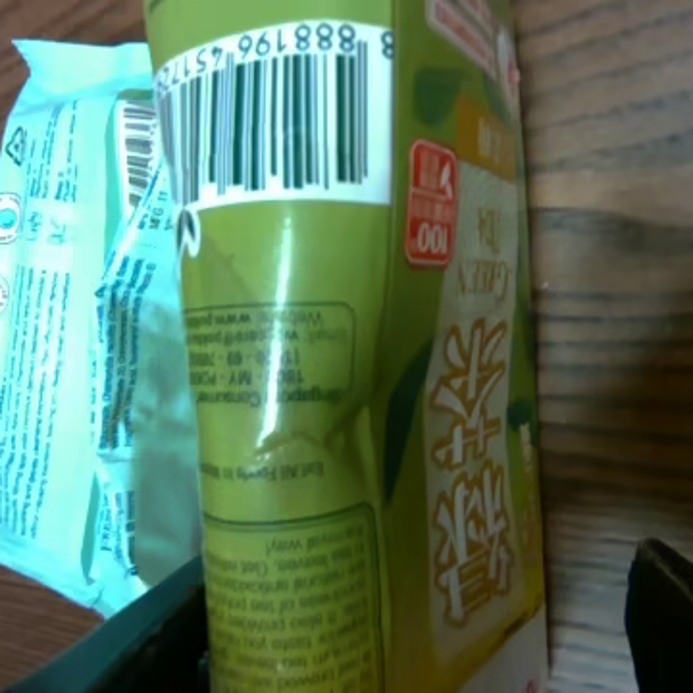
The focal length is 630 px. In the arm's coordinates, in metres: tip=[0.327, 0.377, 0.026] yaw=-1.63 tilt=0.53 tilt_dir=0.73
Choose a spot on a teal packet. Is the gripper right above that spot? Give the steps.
Teal packet: pixel (77, 410)
Where the gripper would land: (435, 573)
Offset right in the image ≈ -0.089 m
Offset up in the image ≈ 0.017 m
Image right, in the arm's axes = (cos(yaw), sin(yaw)) = (cos(-1.63), sin(-1.63)) = (-0.059, -0.998)
Image up, in the arm's axes = (-sin(yaw), cos(yaw)) = (0.998, -0.059)
Move = offset right · image right + offset up · image up = -0.089 · (-0.059, -0.998) + 0.017 · (0.998, -0.059) = (0.022, 0.088) m
Target = tip + move = (0.327, 0.377) + (0.022, 0.088) = (0.349, 0.465) m
Distance to move = √(0.022² + 0.088²) = 0.091 m
Lined up (within 0.02 m)? 0.091 ≥ 0.02, so no
